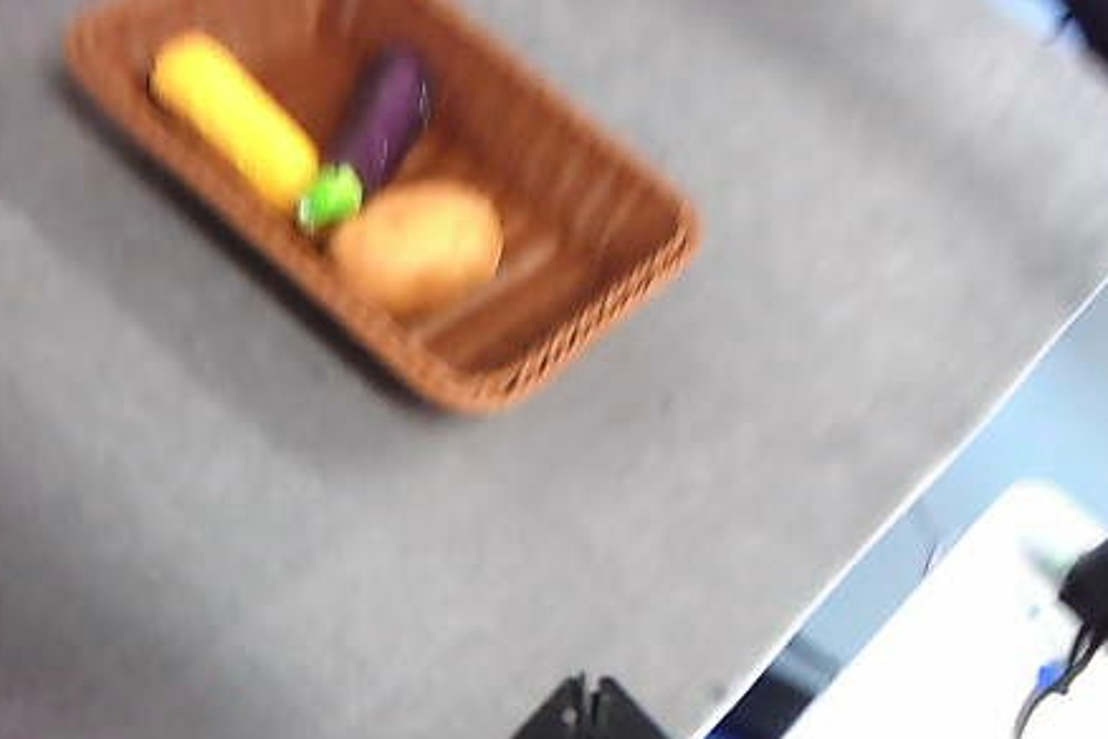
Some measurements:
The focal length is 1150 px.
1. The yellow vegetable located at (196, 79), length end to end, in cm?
10.3 cm
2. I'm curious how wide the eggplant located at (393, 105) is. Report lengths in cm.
3.4 cm
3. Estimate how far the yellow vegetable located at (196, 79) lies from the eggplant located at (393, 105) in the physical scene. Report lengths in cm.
9.9 cm
